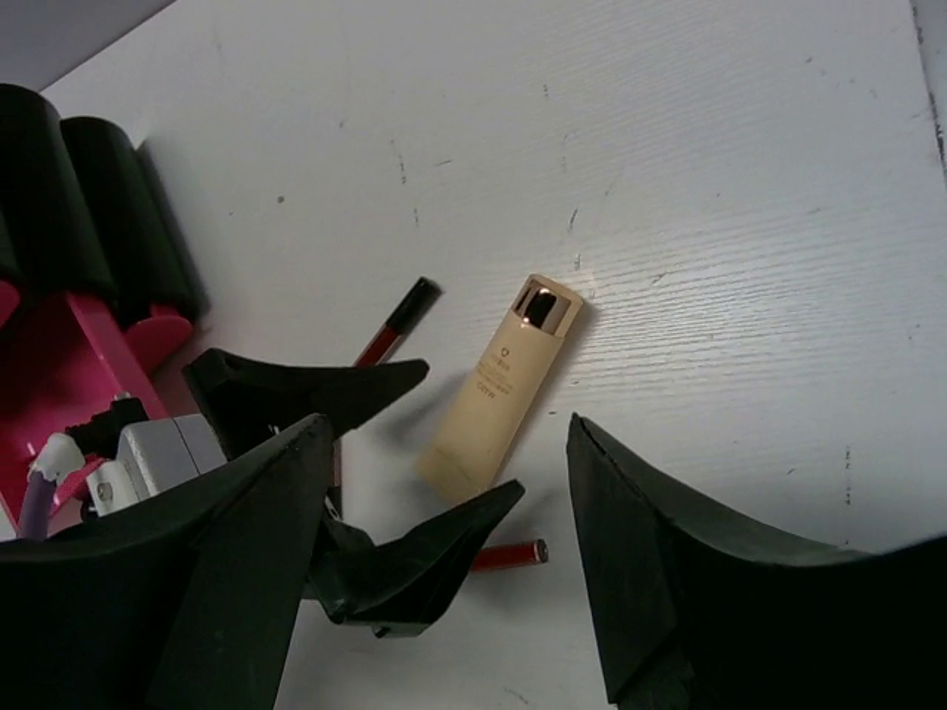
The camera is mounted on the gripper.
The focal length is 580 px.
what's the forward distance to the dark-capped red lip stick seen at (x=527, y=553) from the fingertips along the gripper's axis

4.1 cm

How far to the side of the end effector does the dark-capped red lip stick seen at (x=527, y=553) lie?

right 3.6 cm

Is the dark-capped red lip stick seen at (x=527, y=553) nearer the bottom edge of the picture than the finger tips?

yes

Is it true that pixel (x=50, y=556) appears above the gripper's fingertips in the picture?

no

